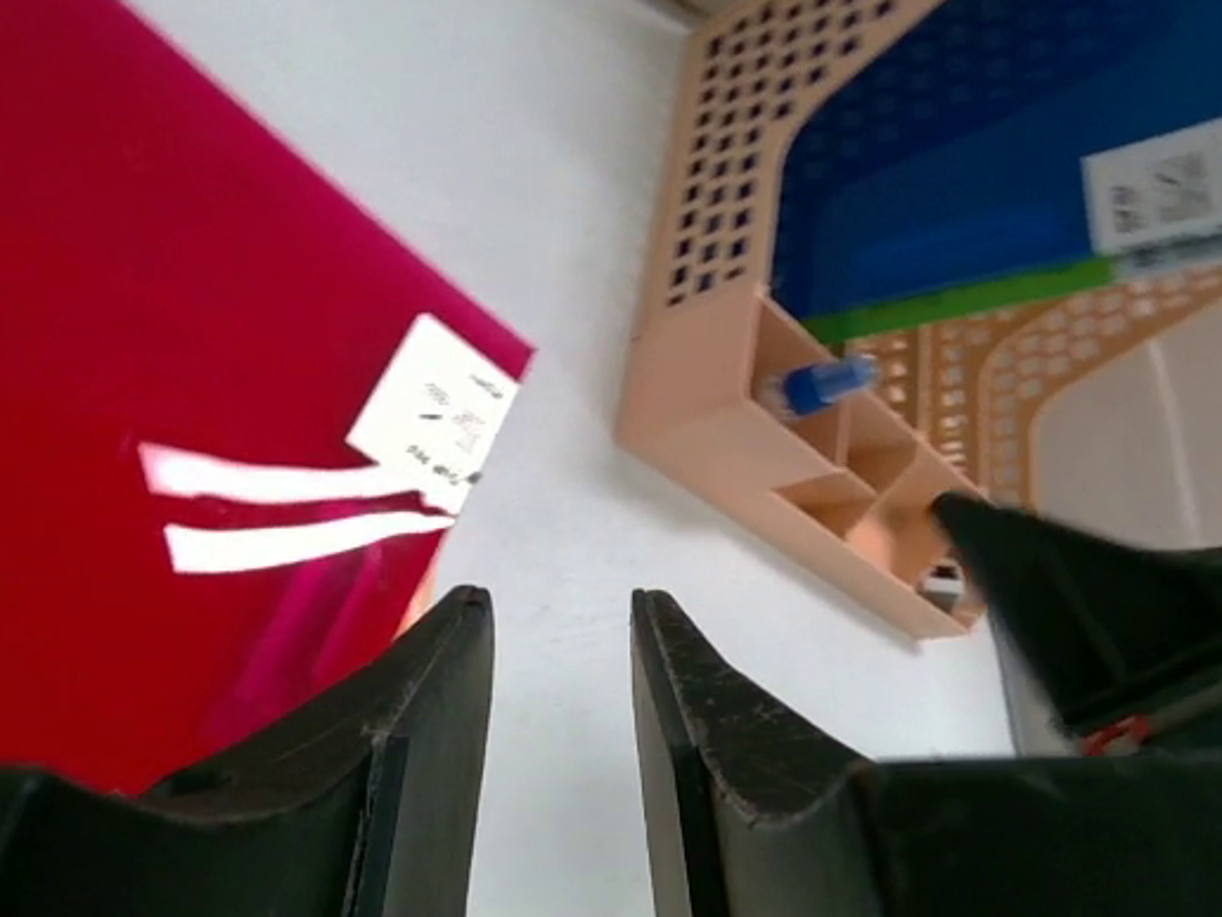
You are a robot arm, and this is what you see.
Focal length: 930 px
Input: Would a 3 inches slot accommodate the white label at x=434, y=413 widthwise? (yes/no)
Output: Yes.
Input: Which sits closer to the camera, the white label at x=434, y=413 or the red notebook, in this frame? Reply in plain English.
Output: Between the white label at x=434, y=413 and the red notebook, the one closer to the camera is the red notebook.
